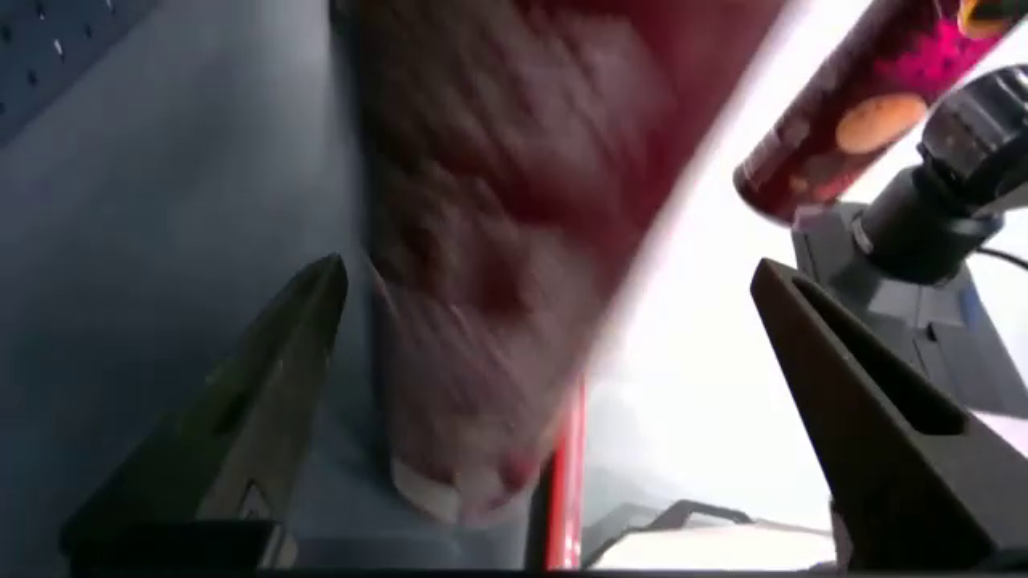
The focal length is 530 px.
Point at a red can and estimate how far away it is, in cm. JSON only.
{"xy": [916, 42], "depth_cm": 27.5}
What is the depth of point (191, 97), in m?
0.32
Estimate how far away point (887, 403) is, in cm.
8.3
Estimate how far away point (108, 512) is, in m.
0.07
